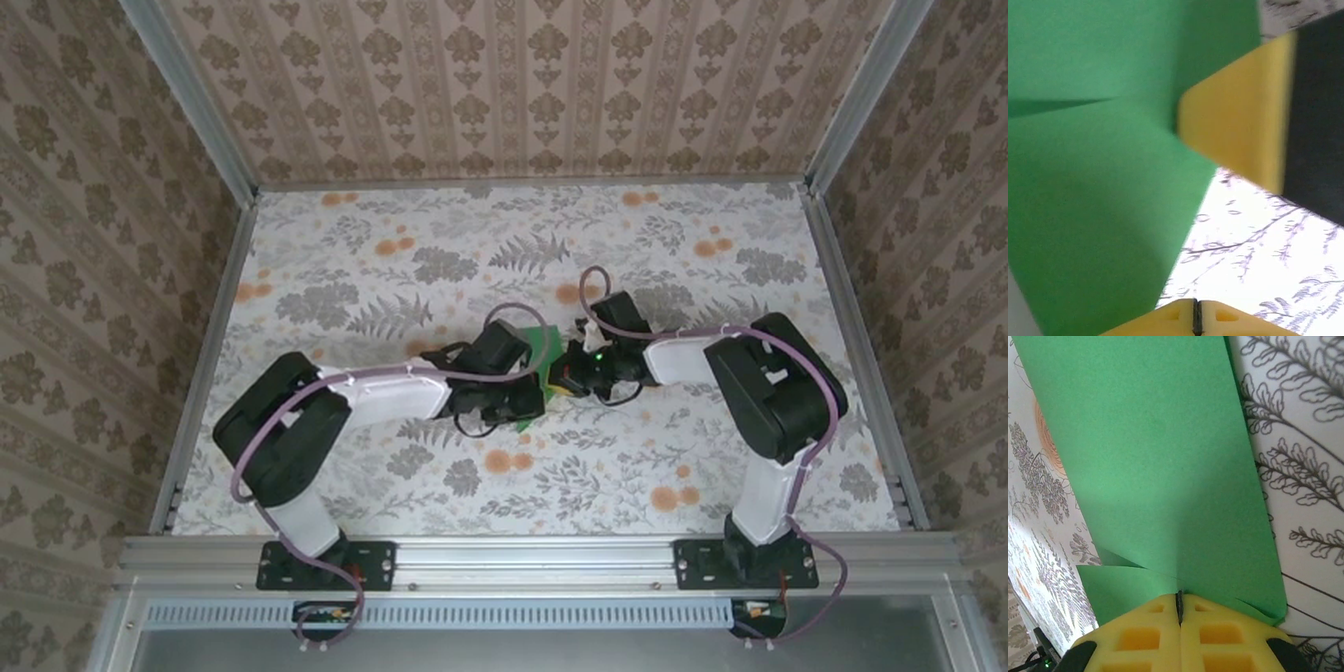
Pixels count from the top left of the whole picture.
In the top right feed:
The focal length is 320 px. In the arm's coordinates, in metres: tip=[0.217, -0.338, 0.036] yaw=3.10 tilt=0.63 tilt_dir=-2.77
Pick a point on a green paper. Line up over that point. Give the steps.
Green paper: pixel (1081, 182)
Going straight down, the gripper lands at: (1163, 287)
Offset right in the image ≈ -0.025 m
Offset up in the image ≈ 0.040 m
Image right, in the arm's axes = (cos(yaw), sin(yaw)) = (cos(3.10), sin(3.10)) = (-0.999, 0.042)
Image up, in the arm's axes = (-sin(yaw), cos(yaw)) = (-0.042, -0.999)
Move = offset right × image right + offset up × image up = -0.025 × (-0.999, 0.042) + 0.040 × (-0.042, -0.999) = (0.023, -0.041) m
New position = tip + move = (0.217, -0.338) + (0.023, -0.041) = (0.240, -0.379) m
Length of the move = √(0.023² + (-0.041)²) = 0.047 m
Lined up to begin with (within 0.02 m)? 0.047 ≥ 0.02, so no
